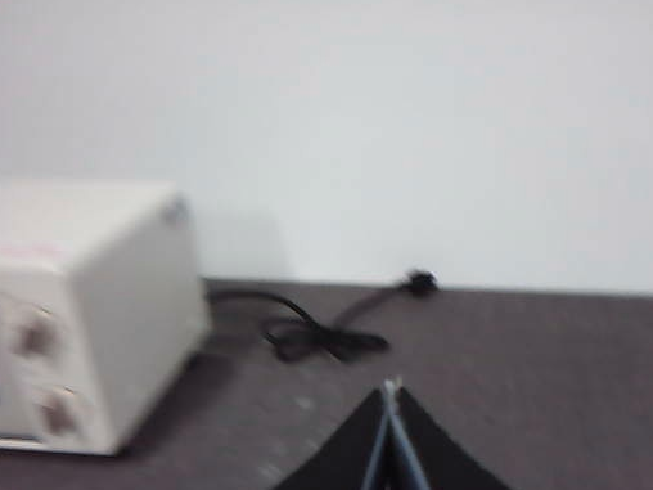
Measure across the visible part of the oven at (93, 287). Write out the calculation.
Actual size ≈ 26.2 cm
Opposite edges: (89, 454), (96, 181)
Apparent size = √((96 − 89)² + (454 − 181)²) = 273 px
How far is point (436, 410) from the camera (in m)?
0.576
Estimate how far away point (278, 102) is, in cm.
70.7
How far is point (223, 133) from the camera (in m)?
0.731
